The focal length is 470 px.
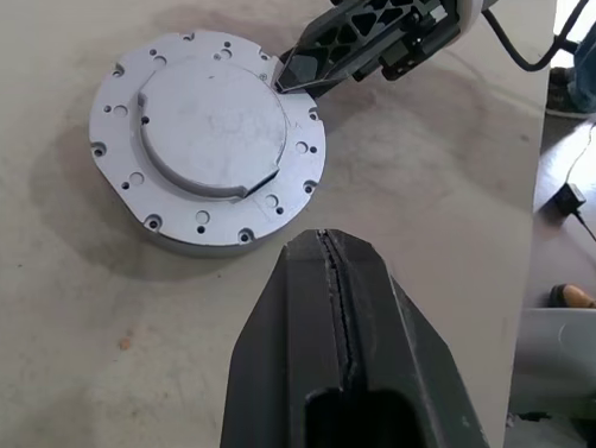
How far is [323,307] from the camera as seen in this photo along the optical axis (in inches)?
2.64

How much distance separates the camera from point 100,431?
15.5 centimetres

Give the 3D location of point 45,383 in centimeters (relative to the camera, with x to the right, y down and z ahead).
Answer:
(-8.6, 5.5, 15.8)

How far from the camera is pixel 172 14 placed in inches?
11.42

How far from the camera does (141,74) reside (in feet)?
0.63

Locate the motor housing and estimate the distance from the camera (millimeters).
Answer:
(197, 241), 174 millimeters

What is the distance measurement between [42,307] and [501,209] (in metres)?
0.23

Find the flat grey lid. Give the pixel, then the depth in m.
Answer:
[210, 119], 0.187 m

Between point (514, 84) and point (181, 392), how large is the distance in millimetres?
313

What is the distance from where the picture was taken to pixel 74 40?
0.26 meters

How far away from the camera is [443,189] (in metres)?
0.26

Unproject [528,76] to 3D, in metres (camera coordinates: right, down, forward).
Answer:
(0.176, -0.112, 0.355)

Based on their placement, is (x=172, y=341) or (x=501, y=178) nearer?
(x=172, y=341)

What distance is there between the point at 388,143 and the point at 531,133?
11.3cm

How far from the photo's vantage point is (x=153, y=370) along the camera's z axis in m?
0.17

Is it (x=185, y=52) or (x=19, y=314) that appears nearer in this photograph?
(x=19, y=314)

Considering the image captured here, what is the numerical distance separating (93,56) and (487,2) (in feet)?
0.72

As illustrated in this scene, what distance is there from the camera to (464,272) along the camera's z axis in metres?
0.23

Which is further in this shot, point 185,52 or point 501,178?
point 501,178
